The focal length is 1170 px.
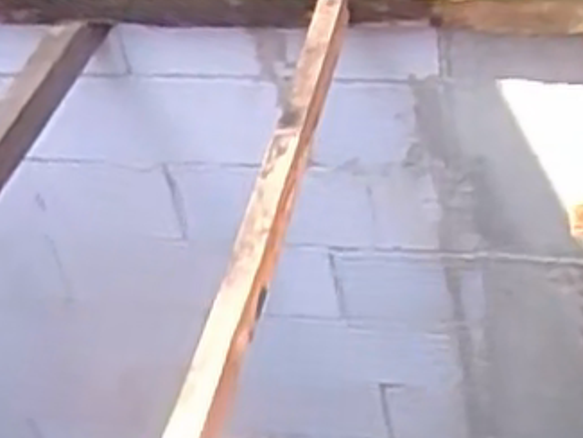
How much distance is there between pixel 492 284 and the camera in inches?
89.07

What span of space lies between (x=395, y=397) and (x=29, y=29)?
1.120 meters

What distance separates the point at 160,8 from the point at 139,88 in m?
0.254

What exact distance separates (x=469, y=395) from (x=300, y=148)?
44.12 inches

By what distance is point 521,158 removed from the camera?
6.746 feet

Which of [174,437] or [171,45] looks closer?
[174,437]

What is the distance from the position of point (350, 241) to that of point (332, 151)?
0.209 meters

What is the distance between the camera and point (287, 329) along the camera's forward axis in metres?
2.536

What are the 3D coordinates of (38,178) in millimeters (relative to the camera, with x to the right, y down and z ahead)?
(-503, -84, 2443)

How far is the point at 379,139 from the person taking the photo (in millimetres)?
2140

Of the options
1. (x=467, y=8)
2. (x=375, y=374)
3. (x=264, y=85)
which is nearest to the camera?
(x=467, y=8)

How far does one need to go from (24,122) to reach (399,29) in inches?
23.68

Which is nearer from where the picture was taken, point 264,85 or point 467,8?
point 467,8

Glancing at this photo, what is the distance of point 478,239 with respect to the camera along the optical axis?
7.231ft

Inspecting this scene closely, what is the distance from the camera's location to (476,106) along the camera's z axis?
2020mm

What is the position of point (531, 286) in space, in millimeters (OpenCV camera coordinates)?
(461, 130, 2226)

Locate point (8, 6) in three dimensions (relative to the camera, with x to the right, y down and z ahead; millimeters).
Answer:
(-496, -377, 2125)

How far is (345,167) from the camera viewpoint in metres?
2.211

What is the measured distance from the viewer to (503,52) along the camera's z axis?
6.164 ft

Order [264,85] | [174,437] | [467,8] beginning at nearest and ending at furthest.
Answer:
1. [174,437]
2. [467,8]
3. [264,85]

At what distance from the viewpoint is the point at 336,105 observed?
210.5 centimetres

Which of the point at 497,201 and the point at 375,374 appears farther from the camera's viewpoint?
the point at 375,374

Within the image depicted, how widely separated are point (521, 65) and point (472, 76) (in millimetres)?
95
